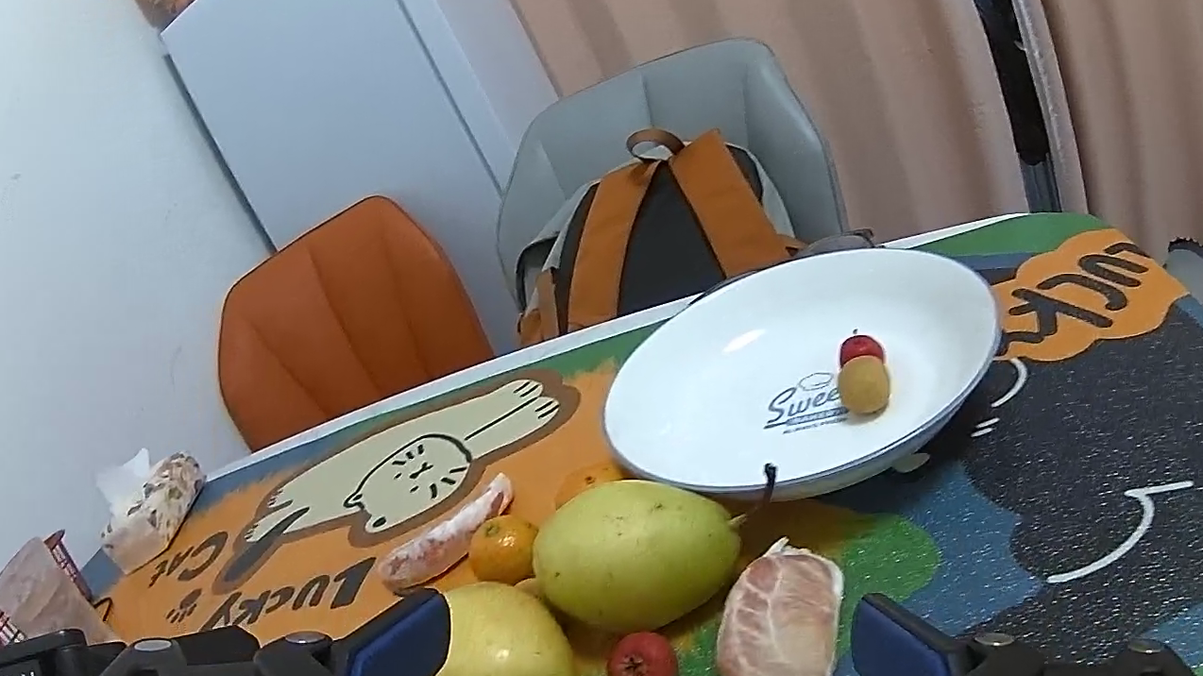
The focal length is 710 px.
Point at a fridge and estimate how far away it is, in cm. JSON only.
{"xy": [365, 56], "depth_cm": 99.5}
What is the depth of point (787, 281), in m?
0.41
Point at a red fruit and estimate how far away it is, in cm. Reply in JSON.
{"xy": [643, 661], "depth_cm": 24.5}
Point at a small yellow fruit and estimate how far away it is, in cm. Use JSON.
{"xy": [863, 383], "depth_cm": 31.8}
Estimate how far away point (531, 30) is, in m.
1.36
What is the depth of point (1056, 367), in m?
0.30
